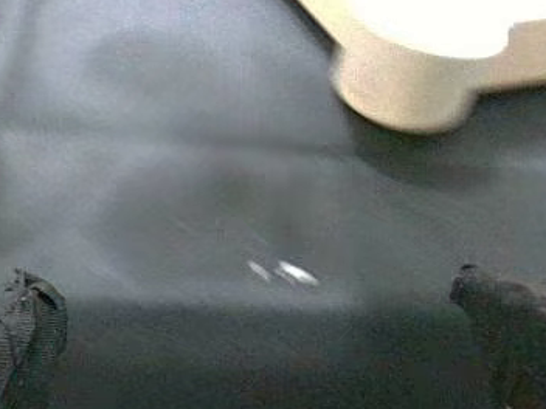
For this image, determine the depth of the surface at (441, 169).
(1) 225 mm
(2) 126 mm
(1) 225 mm
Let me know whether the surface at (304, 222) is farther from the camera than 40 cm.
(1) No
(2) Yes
(1) No
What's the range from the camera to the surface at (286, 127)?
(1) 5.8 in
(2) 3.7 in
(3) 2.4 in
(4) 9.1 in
(4) 9.1 in
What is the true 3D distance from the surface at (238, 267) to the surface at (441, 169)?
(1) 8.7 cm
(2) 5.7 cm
(1) 8.7 cm
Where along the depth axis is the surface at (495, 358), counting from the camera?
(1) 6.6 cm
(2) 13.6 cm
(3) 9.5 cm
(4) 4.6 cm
(3) 9.5 cm
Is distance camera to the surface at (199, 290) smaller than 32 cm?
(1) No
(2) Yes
(2) Yes
